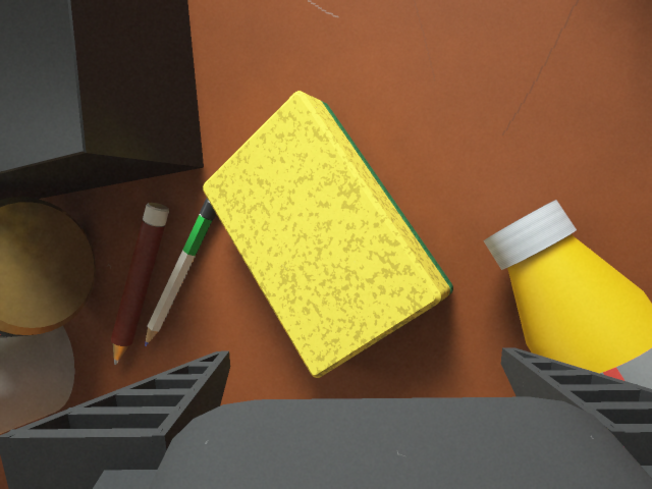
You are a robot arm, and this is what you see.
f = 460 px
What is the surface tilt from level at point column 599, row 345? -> 4°.
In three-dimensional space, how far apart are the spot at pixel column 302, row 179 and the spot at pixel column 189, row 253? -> 10 centimetres.
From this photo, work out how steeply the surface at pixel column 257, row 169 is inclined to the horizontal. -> 0°.
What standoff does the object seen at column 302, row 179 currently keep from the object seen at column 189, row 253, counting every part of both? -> 1 centimetre.
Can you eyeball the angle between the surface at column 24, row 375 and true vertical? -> 0°.
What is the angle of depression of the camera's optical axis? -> 63°.
